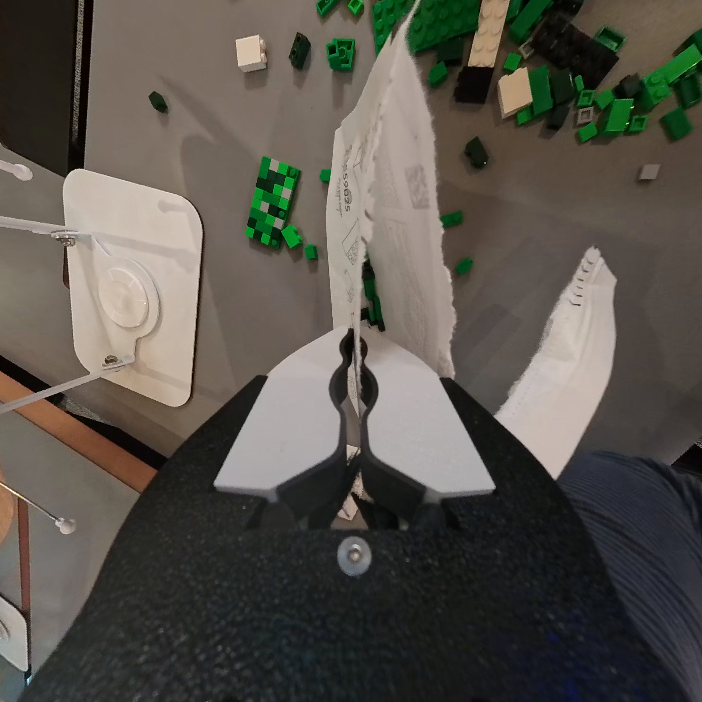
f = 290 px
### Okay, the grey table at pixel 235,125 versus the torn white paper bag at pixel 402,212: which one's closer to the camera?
The torn white paper bag

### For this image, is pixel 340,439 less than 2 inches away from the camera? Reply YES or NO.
NO

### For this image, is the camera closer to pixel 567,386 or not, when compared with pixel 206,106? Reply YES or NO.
YES

